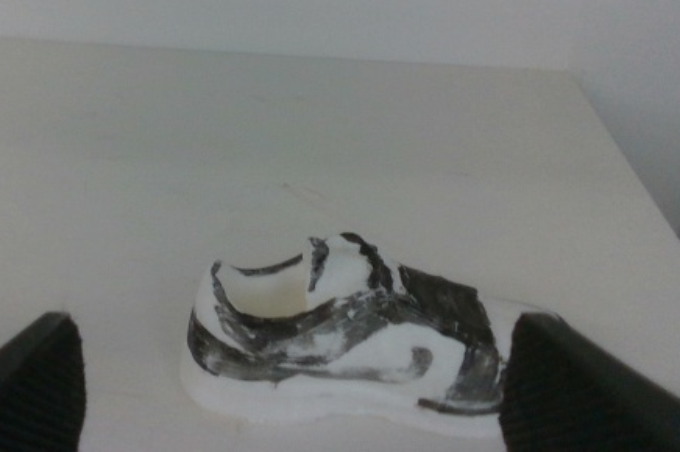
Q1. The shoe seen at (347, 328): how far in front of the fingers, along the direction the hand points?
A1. Around 125 mm to go.

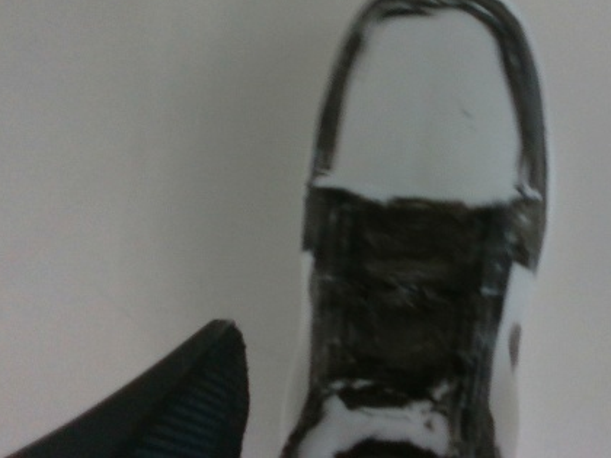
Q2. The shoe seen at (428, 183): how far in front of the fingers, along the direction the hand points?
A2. Around 15 mm to go.

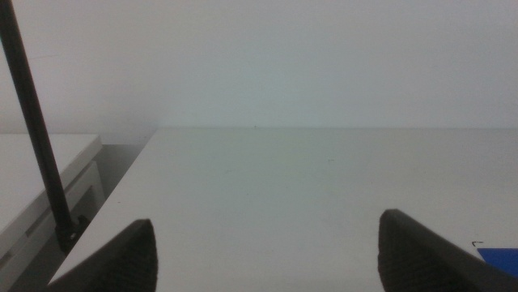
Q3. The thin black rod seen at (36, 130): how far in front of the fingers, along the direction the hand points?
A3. Around 298 mm to go.

